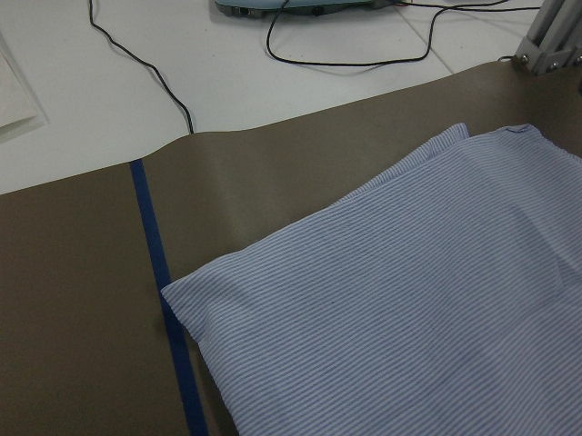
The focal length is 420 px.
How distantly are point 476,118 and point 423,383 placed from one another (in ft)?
0.780

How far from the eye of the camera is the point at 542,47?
0.375m

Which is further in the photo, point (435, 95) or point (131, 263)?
point (435, 95)

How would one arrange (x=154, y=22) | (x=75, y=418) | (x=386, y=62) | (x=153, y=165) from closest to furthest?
1. (x=75, y=418)
2. (x=153, y=165)
3. (x=386, y=62)
4. (x=154, y=22)

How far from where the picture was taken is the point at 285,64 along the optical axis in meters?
0.572

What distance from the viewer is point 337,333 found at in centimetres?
25.7

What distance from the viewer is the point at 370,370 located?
248mm

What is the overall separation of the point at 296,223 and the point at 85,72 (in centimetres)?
43.8

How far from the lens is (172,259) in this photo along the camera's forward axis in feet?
0.970

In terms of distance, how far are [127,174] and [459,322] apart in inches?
10.44

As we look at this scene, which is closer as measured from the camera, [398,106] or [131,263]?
[131,263]

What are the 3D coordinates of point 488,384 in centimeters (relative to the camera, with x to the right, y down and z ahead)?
(11.7, 9.7, 25.0)

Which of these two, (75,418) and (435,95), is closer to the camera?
(75,418)

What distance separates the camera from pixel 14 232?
305 mm

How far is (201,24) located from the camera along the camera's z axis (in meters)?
0.619

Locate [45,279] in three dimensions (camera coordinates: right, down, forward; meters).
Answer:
(-0.167, 0.040, 0.286)

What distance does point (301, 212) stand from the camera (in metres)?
0.320

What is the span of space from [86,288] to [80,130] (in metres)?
0.292

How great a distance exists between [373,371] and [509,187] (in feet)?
0.611

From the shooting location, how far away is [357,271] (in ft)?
0.928

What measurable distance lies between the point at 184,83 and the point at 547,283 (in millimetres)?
466

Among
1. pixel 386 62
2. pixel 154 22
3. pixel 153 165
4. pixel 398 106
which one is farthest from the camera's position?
pixel 154 22

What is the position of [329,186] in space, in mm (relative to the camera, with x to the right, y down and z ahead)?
(30, -27, 332)
